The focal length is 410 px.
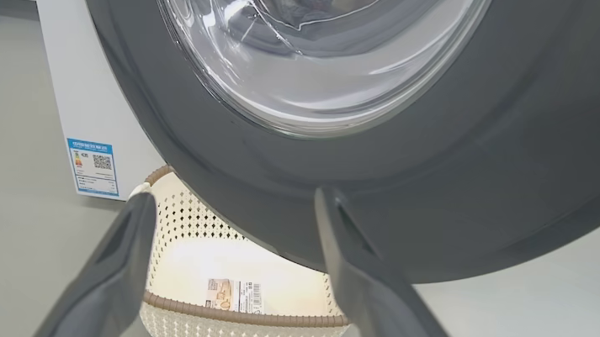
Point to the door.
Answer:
[362,1]

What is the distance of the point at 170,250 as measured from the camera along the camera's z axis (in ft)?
1.854

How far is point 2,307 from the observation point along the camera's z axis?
43.8 cm

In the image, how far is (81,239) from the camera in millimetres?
540

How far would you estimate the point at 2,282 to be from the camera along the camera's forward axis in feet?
1.491

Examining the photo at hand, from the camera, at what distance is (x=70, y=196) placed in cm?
58.6

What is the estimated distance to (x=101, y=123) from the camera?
1.617 feet

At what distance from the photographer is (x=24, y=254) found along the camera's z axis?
49.0cm

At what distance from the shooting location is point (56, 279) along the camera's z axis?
1.589 ft
